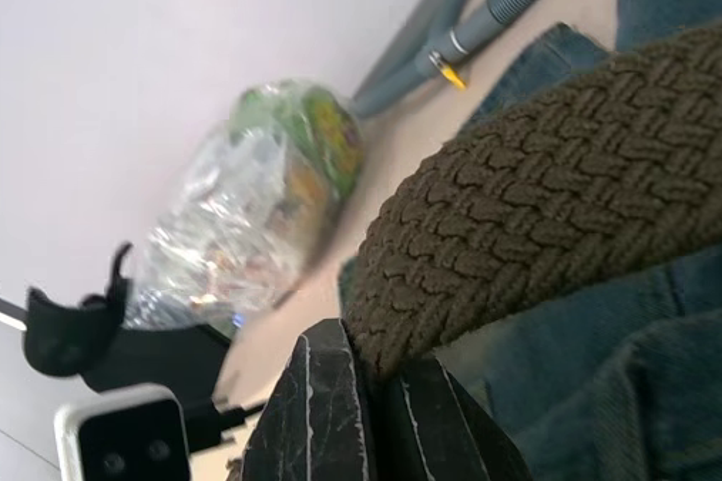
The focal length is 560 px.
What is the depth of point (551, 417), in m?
0.19
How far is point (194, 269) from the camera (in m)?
0.67
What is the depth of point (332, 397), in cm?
6.8
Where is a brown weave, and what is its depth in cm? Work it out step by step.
Position in the image: (548, 209)
Endpoints: (532, 98), (604, 279)
Apparent size = sqrt((604 - 532)^2 + (279 - 98)^2) = 195 px
Real size ≈ 2.6 cm
Depth = focal length * real size / apparent size = 560 * 2.6 / 195 = 7.5 cm
